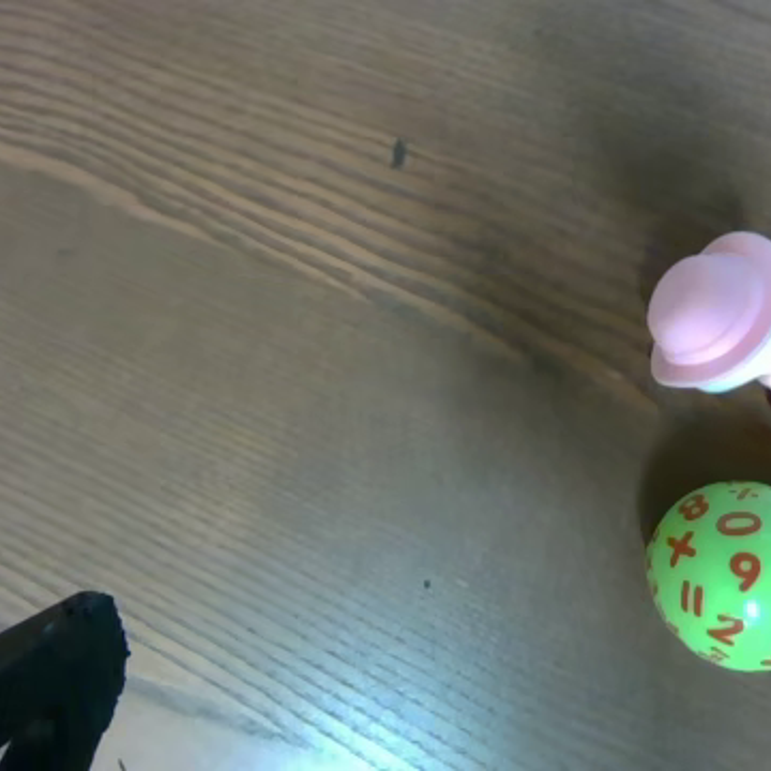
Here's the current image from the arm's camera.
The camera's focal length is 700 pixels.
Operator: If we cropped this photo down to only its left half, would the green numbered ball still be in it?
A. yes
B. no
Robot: B
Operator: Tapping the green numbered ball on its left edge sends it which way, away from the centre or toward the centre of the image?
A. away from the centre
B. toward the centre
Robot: A
